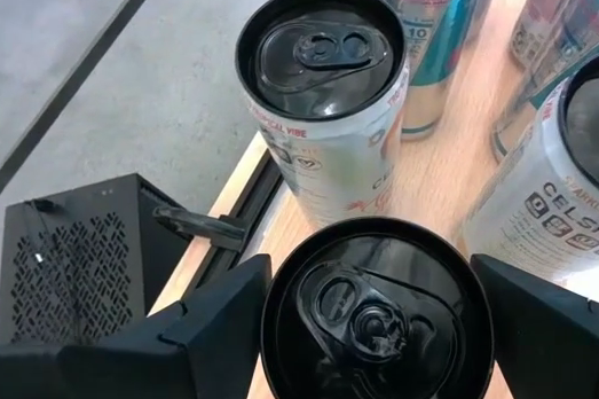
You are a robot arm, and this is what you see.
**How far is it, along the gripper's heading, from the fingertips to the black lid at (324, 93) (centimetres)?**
Looking down the gripper's axis, the fingertips are behind the black lid at (324, 93) by 2.3 cm.

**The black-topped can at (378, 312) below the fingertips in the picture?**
Yes.

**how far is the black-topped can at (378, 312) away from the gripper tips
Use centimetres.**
The gap from the gripper tips to the black-topped can at (378, 312) is around 2.4 cm.

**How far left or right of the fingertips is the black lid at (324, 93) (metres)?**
For the fingers to line up with the black lid at (324, 93), the hand should shift 0.014 m left.

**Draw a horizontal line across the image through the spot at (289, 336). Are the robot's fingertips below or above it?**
The robot's fingertips appear above the spot at (289, 336) in the image.

